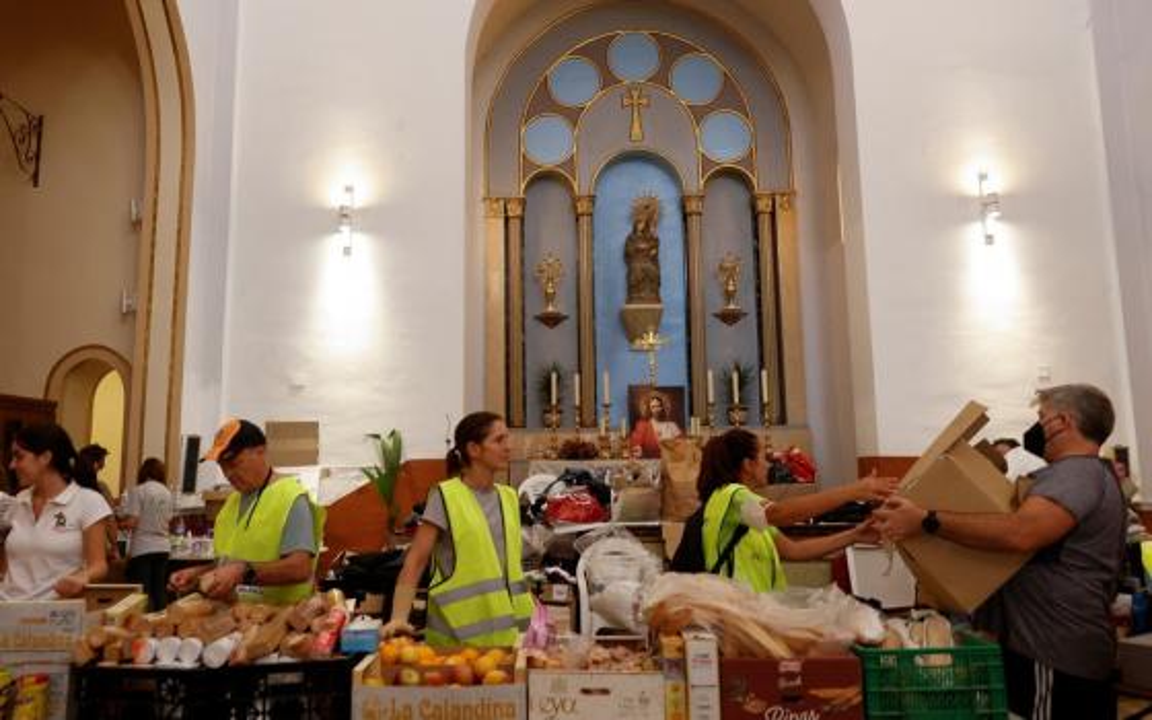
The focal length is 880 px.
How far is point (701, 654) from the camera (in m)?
1.95
